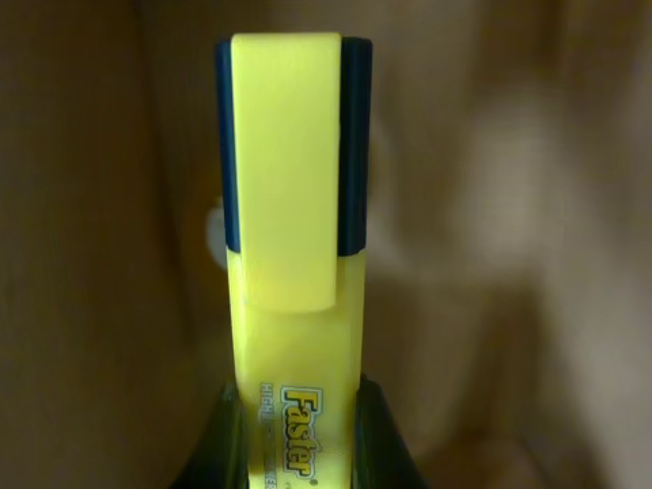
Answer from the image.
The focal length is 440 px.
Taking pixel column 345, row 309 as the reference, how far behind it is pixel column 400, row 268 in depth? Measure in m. Measured from the camera, pixel column 400, row 268 sits behind pixel column 345, row 309 by 0.095 m.
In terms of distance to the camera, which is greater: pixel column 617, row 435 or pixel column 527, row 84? Out of pixel column 617, row 435 and pixel column 527, row 84, the one further from the camera is pixel column 617, row 435.
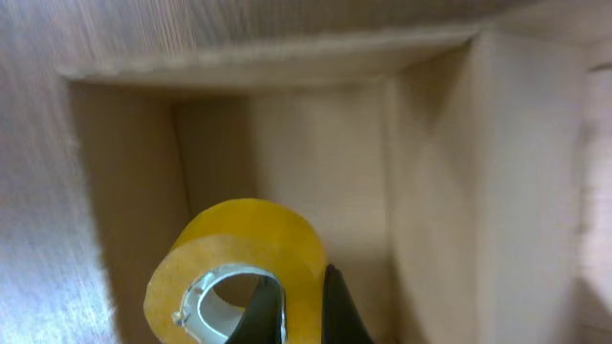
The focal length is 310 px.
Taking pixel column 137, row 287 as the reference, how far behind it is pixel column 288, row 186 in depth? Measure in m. Measured from the camera, pixel column 288, row 186 sits behind pixel column 137, row 287 by 0.080 m.
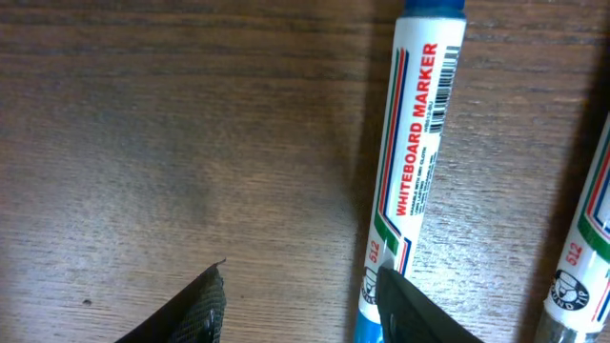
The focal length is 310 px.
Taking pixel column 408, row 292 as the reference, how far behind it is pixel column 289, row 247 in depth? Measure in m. Measured from the camera, pixel column 289, row 247 sits behind pixel column 408, row 292 by 0.039 m.
